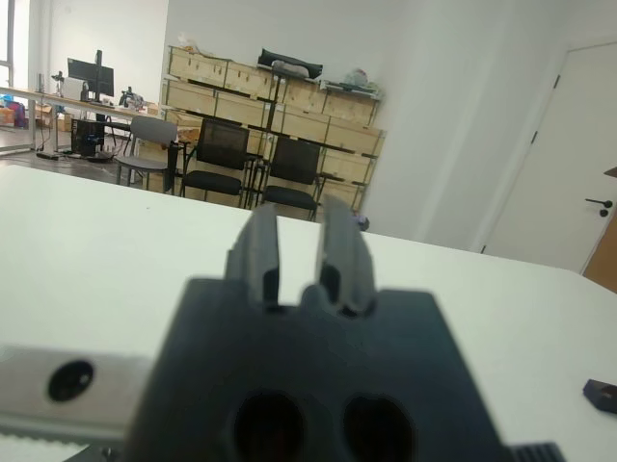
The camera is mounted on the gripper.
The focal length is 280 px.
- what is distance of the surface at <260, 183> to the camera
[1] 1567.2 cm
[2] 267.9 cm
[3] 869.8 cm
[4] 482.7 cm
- [2] 267.9 cm
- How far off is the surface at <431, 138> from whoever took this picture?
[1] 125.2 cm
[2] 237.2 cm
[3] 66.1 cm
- [2] 237.2 cm
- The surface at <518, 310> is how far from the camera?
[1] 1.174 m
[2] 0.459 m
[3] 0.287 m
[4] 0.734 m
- [2] 0.459 m
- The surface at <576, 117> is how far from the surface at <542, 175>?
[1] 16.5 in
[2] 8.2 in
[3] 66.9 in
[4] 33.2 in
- [1] 16.5 in
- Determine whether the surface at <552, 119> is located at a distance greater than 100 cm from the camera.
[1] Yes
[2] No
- [1] Yes
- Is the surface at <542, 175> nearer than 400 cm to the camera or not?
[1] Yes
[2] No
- [1] Yes
